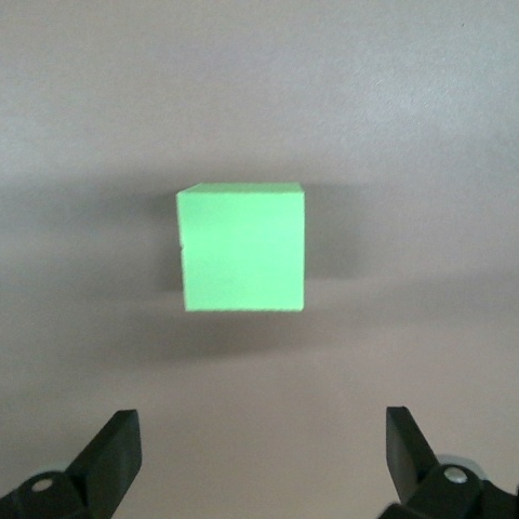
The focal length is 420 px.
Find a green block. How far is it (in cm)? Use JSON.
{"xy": [240, 229], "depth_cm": 20.5}
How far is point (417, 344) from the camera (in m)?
0.29
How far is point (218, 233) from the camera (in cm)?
20.5
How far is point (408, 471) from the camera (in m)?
0.12
